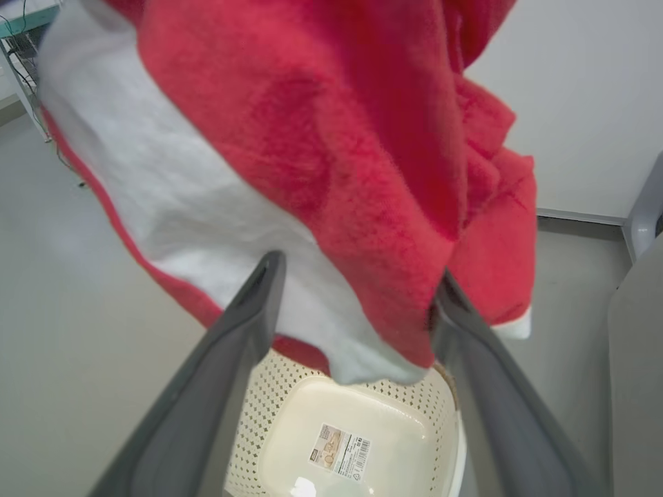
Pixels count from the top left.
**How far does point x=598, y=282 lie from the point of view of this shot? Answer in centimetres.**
around 61cm

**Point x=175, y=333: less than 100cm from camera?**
yes

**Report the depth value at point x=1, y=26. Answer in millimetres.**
around 1189mm

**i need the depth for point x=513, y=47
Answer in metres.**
around 0.50m

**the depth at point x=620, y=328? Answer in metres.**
around 0.40m

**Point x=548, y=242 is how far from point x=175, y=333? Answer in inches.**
around 32in

